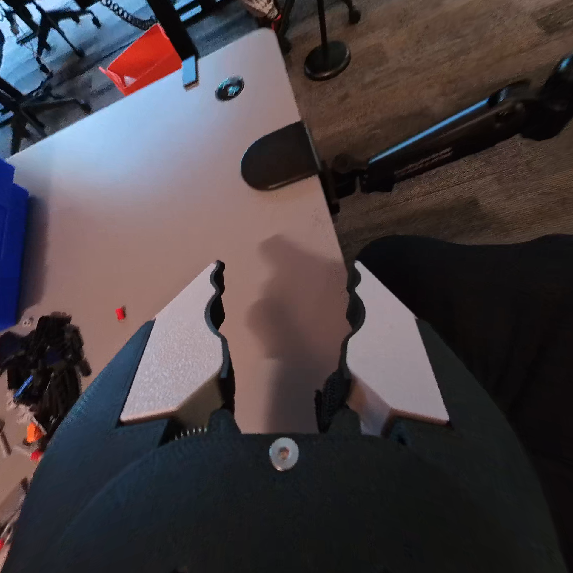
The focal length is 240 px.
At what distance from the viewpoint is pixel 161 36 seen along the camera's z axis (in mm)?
1340

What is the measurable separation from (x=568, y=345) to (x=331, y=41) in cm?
171.4

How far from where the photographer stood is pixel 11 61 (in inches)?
94.34

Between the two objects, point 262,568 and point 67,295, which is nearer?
point 262,568

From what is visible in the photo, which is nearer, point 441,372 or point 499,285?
point 441,372

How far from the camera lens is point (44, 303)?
0.825 ft

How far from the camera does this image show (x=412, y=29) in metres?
1.183

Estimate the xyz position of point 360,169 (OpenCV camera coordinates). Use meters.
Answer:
(0.070, -0.112, 0.230)

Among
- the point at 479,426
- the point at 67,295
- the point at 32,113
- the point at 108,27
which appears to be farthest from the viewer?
the point at 108,27

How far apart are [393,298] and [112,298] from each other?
24.5 cm

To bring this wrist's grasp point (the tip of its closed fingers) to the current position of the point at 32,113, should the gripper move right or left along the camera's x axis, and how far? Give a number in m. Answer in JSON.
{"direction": "left", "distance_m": 1.776}

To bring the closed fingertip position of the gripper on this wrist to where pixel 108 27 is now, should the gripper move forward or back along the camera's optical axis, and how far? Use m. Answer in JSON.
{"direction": "forward", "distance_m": 1.930}

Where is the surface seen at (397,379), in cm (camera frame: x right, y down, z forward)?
(3.1, 2.6, 6.8)

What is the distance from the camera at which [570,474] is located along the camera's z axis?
17.8 centimetres

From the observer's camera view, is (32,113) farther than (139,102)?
Yes

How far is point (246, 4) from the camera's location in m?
1.195

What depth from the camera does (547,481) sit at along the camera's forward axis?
0.184 meters

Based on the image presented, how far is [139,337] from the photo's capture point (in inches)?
3.22

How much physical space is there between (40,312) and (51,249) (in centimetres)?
7.5

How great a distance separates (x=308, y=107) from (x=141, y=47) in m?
1.018

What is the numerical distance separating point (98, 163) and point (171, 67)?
54.97 inches

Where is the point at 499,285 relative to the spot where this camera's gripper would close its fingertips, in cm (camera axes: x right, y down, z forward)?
(20.7, 1.5, 8.2)

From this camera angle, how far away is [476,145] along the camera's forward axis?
168 millimetres

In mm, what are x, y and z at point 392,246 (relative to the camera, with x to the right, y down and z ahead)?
(125, -47, 282)

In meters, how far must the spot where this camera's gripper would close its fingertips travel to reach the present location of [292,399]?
0.091

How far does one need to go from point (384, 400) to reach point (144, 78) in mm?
1751

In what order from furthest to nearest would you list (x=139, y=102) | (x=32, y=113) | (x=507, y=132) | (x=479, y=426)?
(x=32, y=113) > (x=139, y=102) > (x=507, y=132) > (x=479, y=426)
